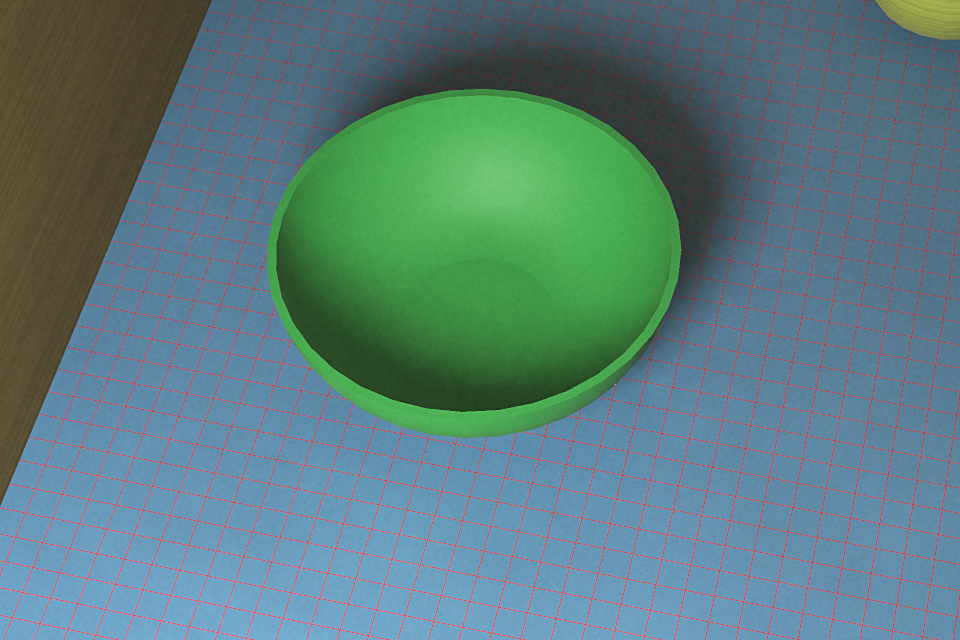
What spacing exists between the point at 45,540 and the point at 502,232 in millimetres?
191

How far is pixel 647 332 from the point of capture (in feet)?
2.453

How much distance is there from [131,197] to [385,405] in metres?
0.164

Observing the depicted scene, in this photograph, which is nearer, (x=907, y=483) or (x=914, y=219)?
(x=907, y=483)

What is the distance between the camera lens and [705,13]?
888mm

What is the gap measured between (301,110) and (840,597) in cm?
27.5

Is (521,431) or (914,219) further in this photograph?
(914,219)

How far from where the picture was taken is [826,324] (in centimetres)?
80.3

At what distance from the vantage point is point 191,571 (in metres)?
0.757

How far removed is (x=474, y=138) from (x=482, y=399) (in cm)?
9.6

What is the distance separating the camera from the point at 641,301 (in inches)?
30.91

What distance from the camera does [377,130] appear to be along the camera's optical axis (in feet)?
2.648

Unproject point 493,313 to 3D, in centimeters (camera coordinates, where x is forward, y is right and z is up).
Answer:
(80.6, 0.5, 0.2)

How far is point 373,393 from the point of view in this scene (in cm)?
73.8

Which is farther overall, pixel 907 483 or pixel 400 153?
pixel 400 153

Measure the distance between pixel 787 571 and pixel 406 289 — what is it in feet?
0.546

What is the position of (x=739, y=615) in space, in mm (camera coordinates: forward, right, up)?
(740, 82, -93)

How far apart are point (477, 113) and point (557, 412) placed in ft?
0.417

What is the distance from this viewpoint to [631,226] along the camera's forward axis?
799mm

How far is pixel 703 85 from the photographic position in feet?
2.847

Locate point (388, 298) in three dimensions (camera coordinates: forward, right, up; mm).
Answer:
(811, -32, 7)
